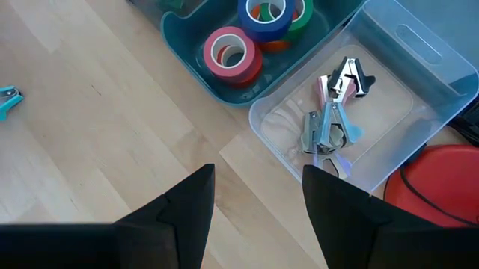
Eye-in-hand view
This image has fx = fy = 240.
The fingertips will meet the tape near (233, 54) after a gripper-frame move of 0.7 inches to the left, 1.6 inches up and 9.9 inches forward.
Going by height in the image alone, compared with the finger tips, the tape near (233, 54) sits higher.
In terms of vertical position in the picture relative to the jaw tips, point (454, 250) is further down.
